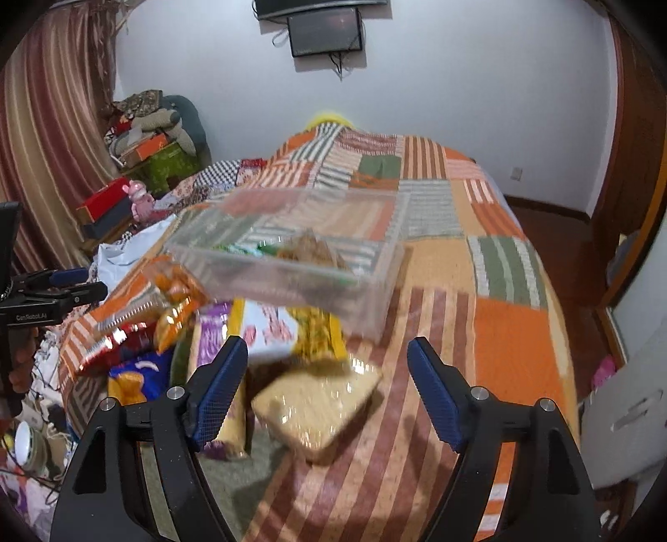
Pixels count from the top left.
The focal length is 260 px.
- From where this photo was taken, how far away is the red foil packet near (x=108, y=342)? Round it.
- 6 inches.
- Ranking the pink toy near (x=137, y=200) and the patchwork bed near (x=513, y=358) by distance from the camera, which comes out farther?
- The pink toy.
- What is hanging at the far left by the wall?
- It is a striped curtain.
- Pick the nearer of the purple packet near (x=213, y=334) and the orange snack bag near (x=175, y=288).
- The purple packet.
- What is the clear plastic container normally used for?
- It is normally used for storing and carrying things.
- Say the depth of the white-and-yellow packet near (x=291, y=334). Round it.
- 6 inches.
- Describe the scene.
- A gripper reaches over a bed with a colourful patchwork cover in a cluttered room. Several wrapped food packets lie on the bed beside a clear plastic container with a few items inside. Behind it are a pale wall with dark screens, a striped curtain and a pile of belongings.
